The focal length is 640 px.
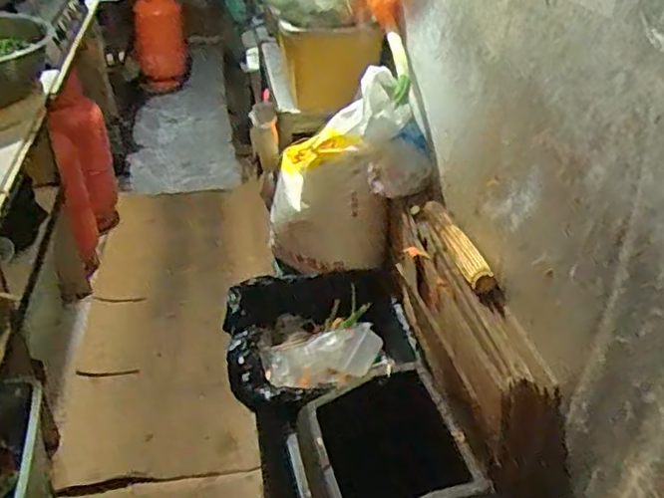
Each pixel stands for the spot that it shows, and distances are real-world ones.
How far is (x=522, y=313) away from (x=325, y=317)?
1.886 ft

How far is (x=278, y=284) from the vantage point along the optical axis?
155.0cm

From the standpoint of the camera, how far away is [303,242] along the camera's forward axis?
5.463ft

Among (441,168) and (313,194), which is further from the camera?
(313,194)

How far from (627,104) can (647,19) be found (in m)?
0.094

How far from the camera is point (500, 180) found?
113.5 centimetres

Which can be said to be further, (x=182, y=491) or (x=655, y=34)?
(x=182, y=491)

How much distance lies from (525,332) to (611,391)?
24.0 cm

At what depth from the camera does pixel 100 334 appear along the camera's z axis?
2110 mm

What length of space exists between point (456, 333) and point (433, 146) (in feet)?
1.470

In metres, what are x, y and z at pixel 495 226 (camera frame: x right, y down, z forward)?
(0.295, -0.041, 1.166)

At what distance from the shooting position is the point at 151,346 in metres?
2.141

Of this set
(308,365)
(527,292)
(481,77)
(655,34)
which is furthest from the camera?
(308,365)

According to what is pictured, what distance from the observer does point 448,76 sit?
1304 millimetres

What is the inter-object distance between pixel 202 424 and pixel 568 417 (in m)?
1.079

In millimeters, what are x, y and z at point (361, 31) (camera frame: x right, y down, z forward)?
(80, -589, 1740)

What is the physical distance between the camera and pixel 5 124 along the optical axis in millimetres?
1530

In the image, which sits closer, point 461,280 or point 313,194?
point 461,280

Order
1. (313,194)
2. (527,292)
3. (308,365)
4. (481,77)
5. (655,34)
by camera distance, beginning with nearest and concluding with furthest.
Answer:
(655,34)
(527,292)
(481,77)
(308,365)
(313,194)

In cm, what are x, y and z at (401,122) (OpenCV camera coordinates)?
(15.9, -29.2, 147.6)

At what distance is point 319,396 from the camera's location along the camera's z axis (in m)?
1.196

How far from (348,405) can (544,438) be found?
343 millimetres

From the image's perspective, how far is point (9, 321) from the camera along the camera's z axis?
4.743 feet
